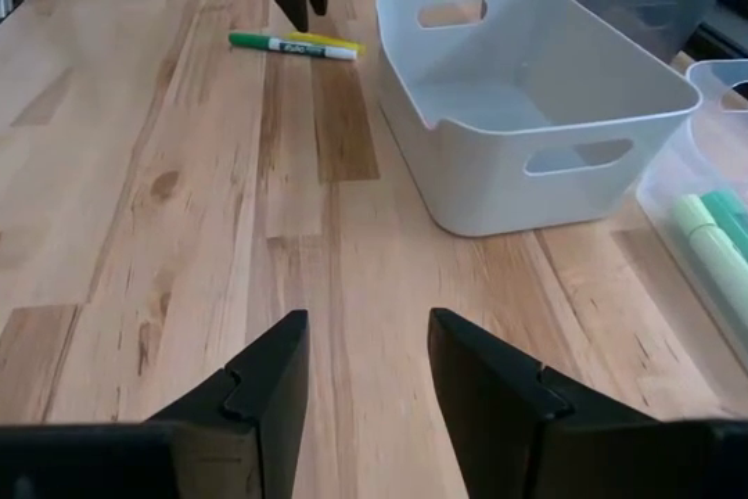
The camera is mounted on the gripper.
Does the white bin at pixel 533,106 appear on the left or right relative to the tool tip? right
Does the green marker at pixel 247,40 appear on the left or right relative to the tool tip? left
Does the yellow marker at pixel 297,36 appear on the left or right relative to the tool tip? left
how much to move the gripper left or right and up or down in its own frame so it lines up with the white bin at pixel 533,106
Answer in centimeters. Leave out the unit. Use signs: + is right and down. [15.5, -3.8]
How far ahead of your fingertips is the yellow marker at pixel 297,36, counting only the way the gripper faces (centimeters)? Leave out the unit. 40.1
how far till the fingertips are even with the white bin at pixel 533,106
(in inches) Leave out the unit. 11.4
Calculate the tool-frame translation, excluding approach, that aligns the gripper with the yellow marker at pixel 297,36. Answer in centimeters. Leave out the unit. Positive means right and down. [-4.7, -10.0]
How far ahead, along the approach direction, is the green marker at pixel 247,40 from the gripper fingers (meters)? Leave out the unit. 0.409
